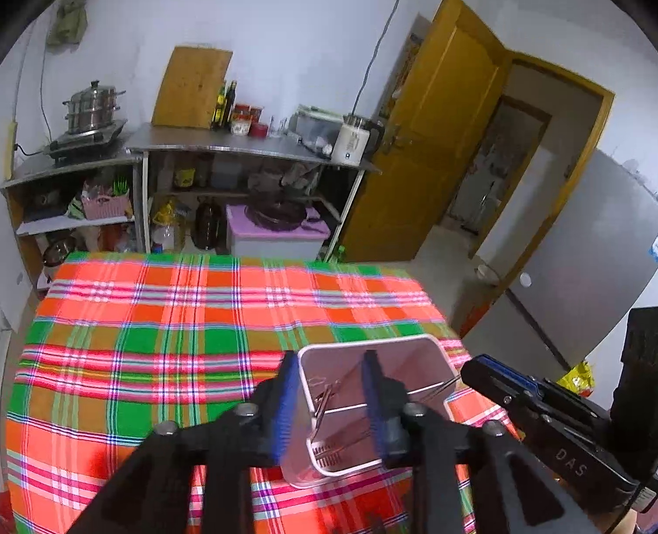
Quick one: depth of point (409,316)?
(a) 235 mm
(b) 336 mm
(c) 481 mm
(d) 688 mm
c
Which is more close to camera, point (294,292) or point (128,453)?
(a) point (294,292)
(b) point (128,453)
b
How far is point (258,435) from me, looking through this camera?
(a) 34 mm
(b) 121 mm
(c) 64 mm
c
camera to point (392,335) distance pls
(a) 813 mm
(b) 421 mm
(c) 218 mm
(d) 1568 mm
b
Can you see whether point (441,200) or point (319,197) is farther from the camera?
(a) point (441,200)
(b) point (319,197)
a
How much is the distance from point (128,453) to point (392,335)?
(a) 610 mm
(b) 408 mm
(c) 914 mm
b
